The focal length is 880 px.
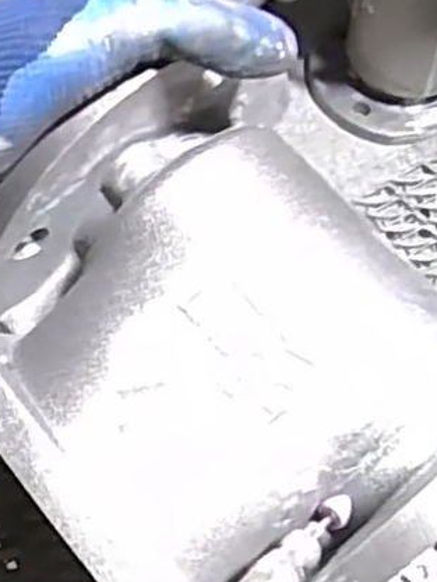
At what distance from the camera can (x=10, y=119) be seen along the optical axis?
0.298 m

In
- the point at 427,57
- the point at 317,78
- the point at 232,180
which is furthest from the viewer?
the point at 317,78

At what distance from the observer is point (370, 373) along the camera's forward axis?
0.316 m

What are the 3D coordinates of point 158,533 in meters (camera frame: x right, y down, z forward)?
(-0.021, 0.083, 0.301)

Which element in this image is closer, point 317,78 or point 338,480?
point 338,480

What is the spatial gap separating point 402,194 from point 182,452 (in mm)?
303

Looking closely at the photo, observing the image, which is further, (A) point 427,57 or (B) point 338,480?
(A) point 427,57

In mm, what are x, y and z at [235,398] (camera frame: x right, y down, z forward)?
(6, 38, 312)

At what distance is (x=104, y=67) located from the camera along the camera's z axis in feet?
0.993

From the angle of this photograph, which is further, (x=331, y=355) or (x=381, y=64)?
(x=381, y=64)

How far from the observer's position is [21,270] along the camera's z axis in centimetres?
36.9

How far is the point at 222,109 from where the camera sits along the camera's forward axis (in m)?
0.382

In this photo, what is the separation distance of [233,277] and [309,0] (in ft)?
2.283

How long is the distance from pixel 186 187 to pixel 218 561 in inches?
5.48

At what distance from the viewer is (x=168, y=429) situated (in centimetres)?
30.9

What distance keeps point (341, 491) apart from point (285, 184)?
0.391 feet

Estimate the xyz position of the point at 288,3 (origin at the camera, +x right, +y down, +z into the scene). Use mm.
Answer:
(74, -306, 937)

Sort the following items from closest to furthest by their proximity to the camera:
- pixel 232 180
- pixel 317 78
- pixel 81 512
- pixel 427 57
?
pixel 81 512
pixel 232 180
pixel 427 57
pixel 317 78

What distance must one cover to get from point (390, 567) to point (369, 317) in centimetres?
9.0

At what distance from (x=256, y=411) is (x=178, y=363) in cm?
3.2

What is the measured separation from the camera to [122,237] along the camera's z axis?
344 millimetres

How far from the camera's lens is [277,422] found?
1.021 ft

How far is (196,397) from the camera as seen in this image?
312 mm
